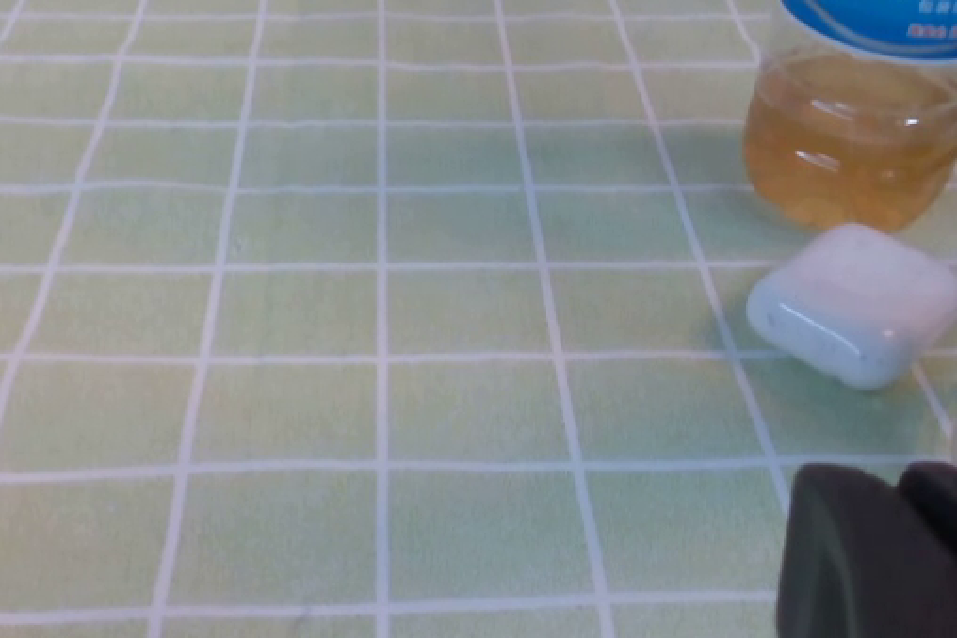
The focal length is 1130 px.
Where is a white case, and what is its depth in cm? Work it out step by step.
Pixel: (856, 303)
Edge pixels: (786, 263), (930, 345)
Size in the image = √((930 − 786)² + (345 − 263)²) = 166 px
Actual size ≈ 4.2 cm
Distance = focal length × actual size / size in the image = 1130 × 4.2 / 166 = 28.6 cm
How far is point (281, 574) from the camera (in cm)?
25.5
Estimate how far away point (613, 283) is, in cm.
33.6
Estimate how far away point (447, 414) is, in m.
0.293
